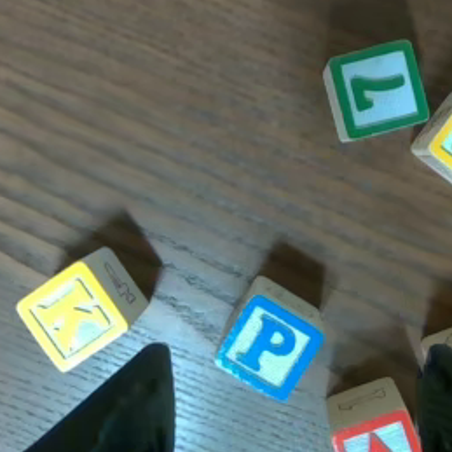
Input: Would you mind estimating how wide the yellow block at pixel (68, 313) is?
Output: Measured across, the yellow block at pixel (68, 313) comes to 29 mm.
